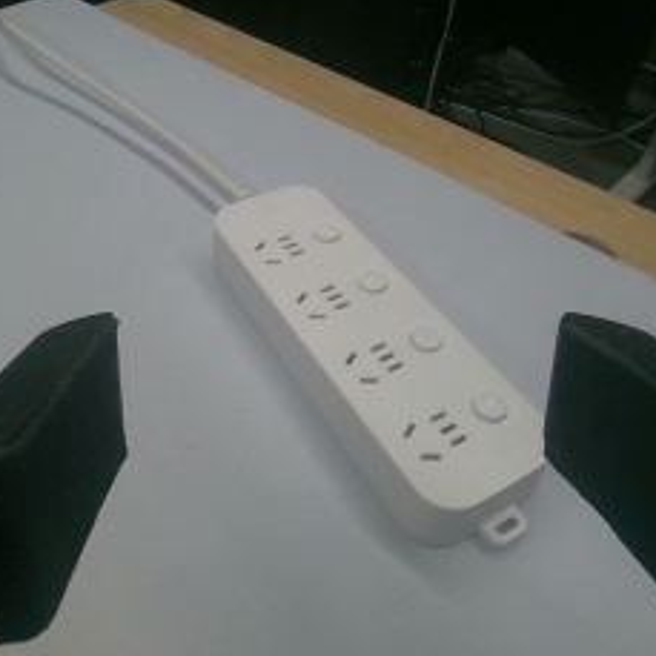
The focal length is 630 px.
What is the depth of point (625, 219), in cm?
42.7
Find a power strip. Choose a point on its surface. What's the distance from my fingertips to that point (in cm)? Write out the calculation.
Where the fingertips would meet: pixel (314, 348), depth ≈ 11.2 cm
Power strip: pixel (428, 416), depth ≈ 25.1 cm
Forward = object depth - fingertip depth = 25.1 - 11.2 = 13.9 cm
Right of the fingertips ≈ 5.7 cm
Down from the fingertips ≈ 3.6 cm
Total distance = √(forward² + right² + down²) = √(13.9² + 5.7² + 3.6²) = 15.4 cm
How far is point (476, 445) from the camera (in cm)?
24.2
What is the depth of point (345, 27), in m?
1.513
